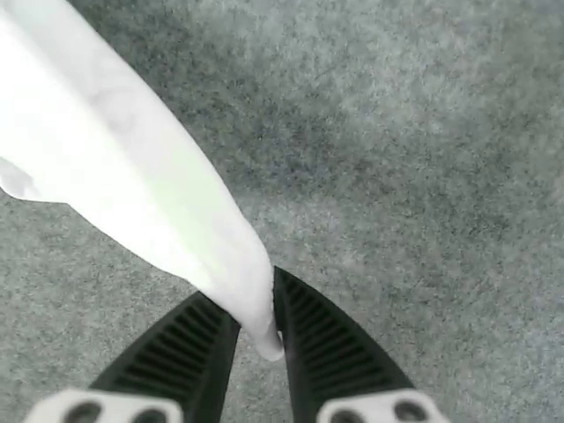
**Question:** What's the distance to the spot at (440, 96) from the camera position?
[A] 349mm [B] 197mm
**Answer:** B

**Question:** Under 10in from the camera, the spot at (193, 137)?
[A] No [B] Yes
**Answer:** B

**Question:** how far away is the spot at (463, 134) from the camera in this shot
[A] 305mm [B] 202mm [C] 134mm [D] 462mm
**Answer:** B

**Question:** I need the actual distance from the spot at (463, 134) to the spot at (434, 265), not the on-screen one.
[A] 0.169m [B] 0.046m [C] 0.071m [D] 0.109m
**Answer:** C

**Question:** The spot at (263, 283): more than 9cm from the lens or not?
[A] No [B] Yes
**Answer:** B

